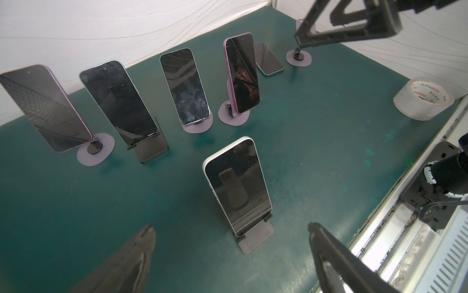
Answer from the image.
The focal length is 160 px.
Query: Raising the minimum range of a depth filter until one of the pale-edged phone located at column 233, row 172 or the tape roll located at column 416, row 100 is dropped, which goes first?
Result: the pale-edged phone
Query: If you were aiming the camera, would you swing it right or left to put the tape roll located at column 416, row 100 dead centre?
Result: right
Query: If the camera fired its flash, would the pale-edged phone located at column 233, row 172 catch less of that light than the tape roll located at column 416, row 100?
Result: no
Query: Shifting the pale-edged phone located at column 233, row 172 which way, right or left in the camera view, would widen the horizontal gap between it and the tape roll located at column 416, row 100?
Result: left
